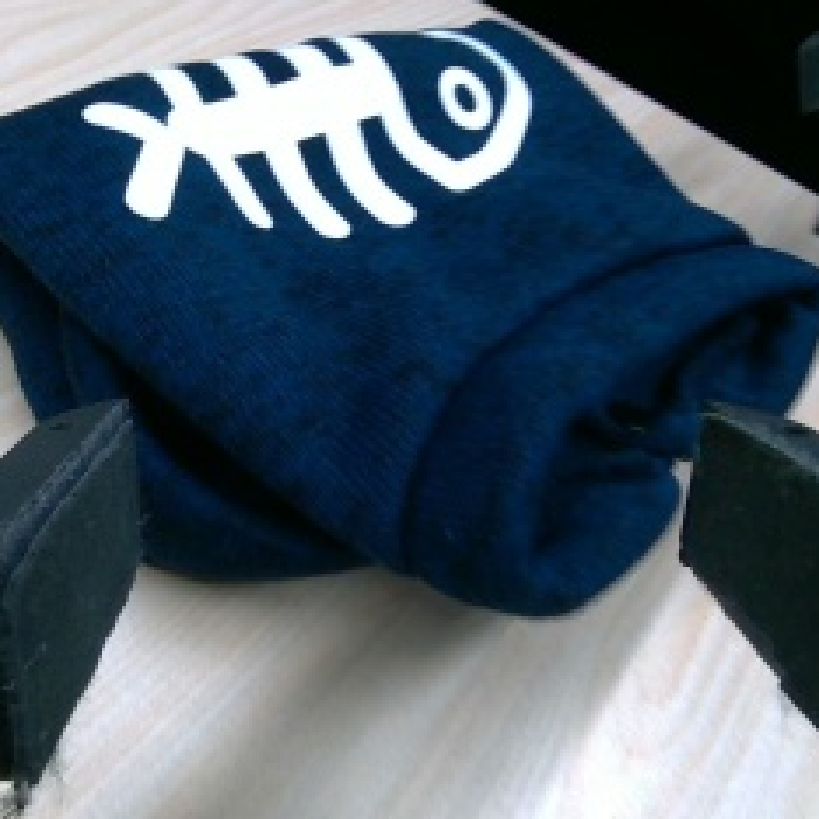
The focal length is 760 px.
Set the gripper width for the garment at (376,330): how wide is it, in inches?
8.0 inches
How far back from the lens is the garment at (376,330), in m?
0.156 meters
